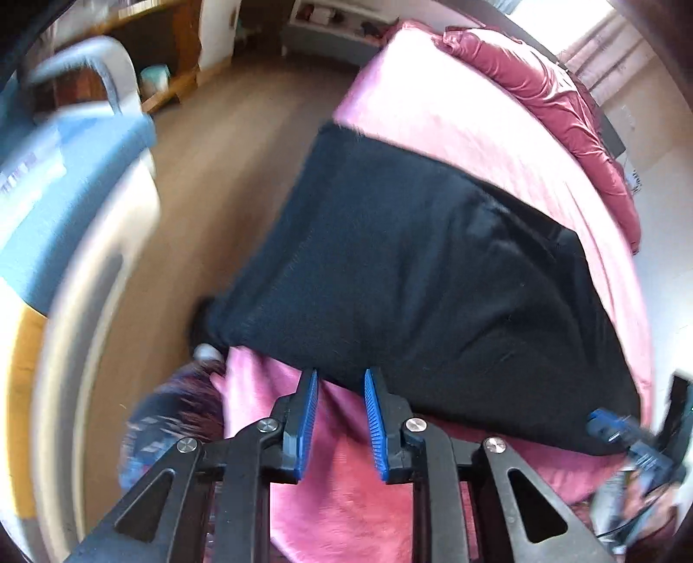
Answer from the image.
Question: Work out how far the point at (332, 192) is from the camera's viewpoint. [mm]
Answer: I'd estimate 174 mm.

Question: Which object, the point at (480, 204) or the point at (396, 353), has more distance to the camera?
Answer: The point at (480, 204) is the more distant one.

Question: 300 mm — is the point at (286, 340) closer than that to the camera? (Y/N)
Answer: Y

Question: In this picture, how far from the camera is the point at (190, 293) (mm)?
Answer: The point at (190, 293) sits about 567 mm away.

Question: Estimate the distance that separates the point at (147, 223) and the point at (286, 340). [mm]
Answer: The distance is about 546 mm.

